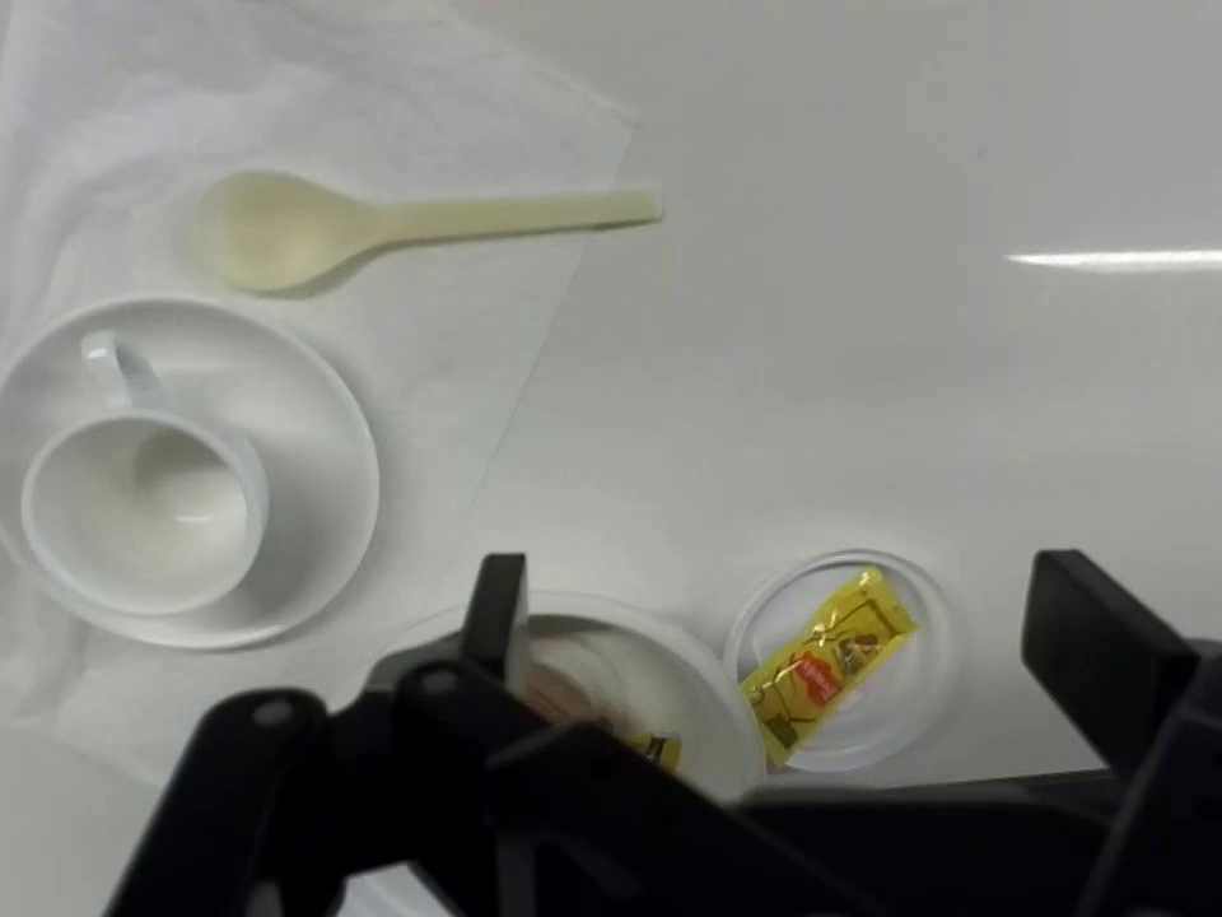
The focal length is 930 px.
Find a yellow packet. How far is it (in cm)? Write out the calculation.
Pixel: (858, 628)
Edges: (796, 638), (849, 690)
Size in pixels = sqrt((849 - 796)**2 + (690 - 638)**2) = 74 px
Actual size ~ 3.0 cm
Distance from the camera = focal length * actual size / size in pixels = 930 * 3.0 / 74 = 37.7 cm
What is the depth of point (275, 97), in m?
0.289
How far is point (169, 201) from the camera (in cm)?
29.0
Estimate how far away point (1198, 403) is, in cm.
34.8
